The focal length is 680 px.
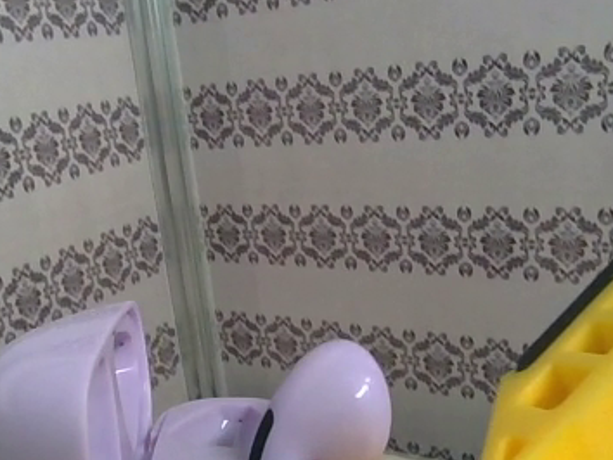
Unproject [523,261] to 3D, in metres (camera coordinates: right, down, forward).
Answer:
(0.197, 0.030, 0.645)

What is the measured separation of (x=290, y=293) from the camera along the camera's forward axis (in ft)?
2.53

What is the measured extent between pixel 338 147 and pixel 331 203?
0.06m

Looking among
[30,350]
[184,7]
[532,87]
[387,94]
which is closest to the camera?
[30,350]

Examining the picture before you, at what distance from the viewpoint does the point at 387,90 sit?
25.99 inches

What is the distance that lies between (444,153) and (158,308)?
14.55 inches

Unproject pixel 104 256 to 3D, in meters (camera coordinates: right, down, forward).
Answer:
(-0.216, 0.028, 0.712)

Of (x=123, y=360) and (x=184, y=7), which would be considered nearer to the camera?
(x=123, y=360)

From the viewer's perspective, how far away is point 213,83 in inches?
29.21

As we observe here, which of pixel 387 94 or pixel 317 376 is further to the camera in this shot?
pixel 387 94

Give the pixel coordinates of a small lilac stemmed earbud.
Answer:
(322, 408)

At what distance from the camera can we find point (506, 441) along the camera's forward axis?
0.11 m

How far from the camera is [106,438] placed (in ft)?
0.21

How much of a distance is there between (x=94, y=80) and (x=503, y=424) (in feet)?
2.17

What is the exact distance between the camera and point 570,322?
0.13 meters

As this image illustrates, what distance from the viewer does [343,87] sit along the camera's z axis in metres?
0.68

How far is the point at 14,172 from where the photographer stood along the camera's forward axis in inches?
23.92

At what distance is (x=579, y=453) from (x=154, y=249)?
719mm
